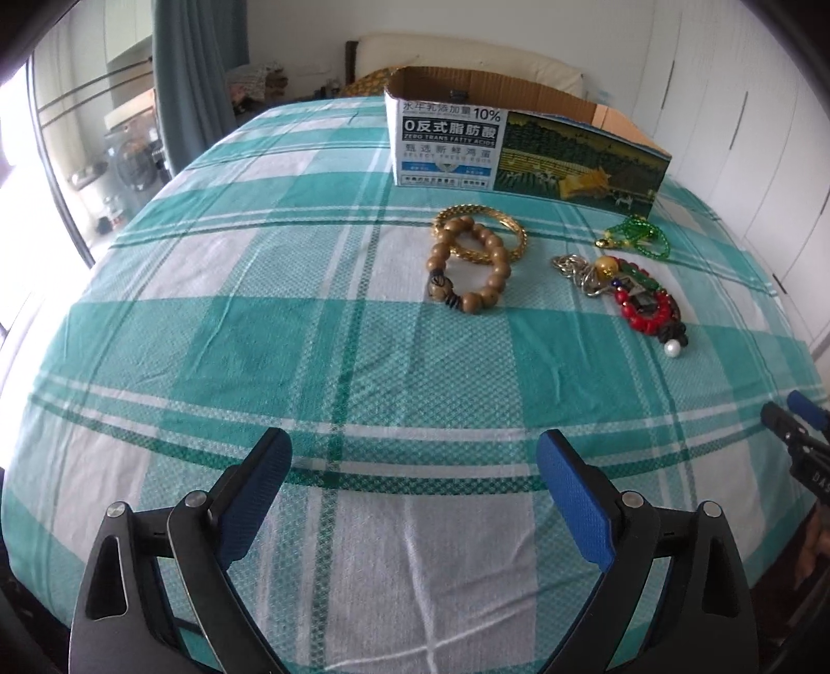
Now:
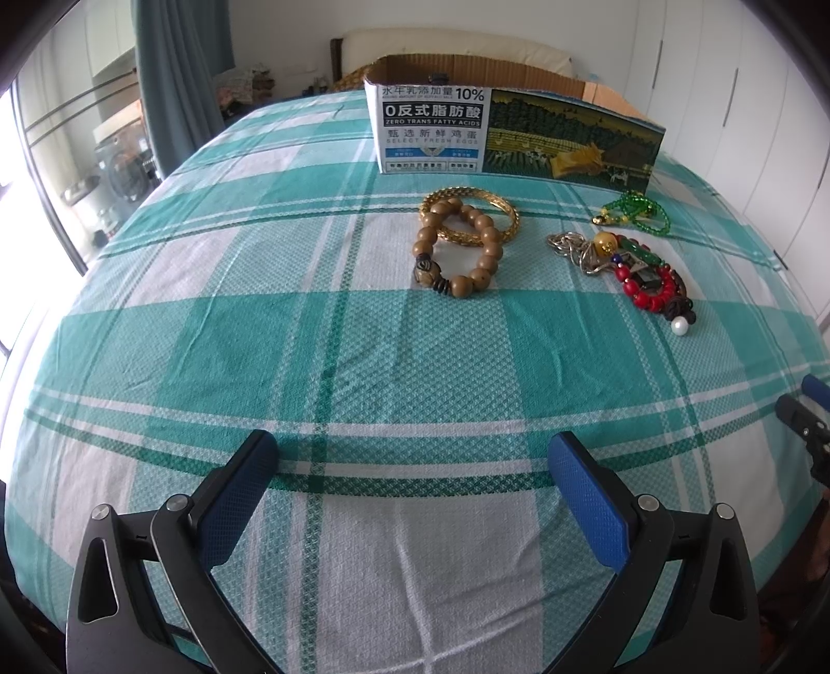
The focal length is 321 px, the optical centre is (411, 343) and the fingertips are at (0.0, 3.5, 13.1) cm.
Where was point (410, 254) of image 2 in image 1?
[423, 268]
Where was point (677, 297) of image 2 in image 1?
[671, 321]
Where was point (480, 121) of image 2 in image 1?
[494, 141]
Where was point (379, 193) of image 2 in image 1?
[394, 205]
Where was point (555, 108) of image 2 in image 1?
[567, 133]
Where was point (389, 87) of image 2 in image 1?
[410, 102]
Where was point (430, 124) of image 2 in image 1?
[447, 141]
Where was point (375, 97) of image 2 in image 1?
[396, 111]
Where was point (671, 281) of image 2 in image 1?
[666, 306]
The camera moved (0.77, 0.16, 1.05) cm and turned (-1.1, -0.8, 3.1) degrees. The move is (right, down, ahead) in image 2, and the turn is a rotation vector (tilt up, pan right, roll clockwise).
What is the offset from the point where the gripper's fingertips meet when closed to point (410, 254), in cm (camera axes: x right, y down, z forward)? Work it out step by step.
In image 1: (423, 268)
Lens distortion: small
With the camera's turn undone = (423, 268) rotated by (1.1, 0.8, -3.1) degrees = (423, 261)
Shift in x = 423 - 410 = 13 px
Pixels from centre = 423 - 411 = 12 px
Depth = (focal length · move right - pixels from centre · move ahead) / shift = (321 · 0.77 - 12 · 1.05) / 13 = (247.17 - 12.6) / 13 = 234.57 / 13 = 18.0 cm
Right of the camera = (x - centre x) · depth / focal length = (410 - 411) · 18.0 / 321 = -0.1 cm
Down from the camera = (y - centre y) · depth / focal length = (254 - 343) · 18.0 / 321 = -5.0 cm
Offset = (right, down, depth) - fingertips = (-0.1, -5.0, 18.0) - (0.0, 3.5, 13.1) = (-0.1, -8.5, 4.9) cm
Between the fingers? no
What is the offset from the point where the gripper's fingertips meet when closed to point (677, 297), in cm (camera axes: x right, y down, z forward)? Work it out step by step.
In image 1: (671, 321)
Lens distortion: too large to triangulate
Depth by eye ≈ 14.6 cm
Right of the camera ≈ 16.3 cm
Down from the camera ≈ -2.8 cm
Offset = (right, down, depth) - fingertips = (16.3, -2.8, 14.6) - (0.0, 3.5, 13.1) = (16.3, -6.3, 1.5) cm
Between the fingers? no
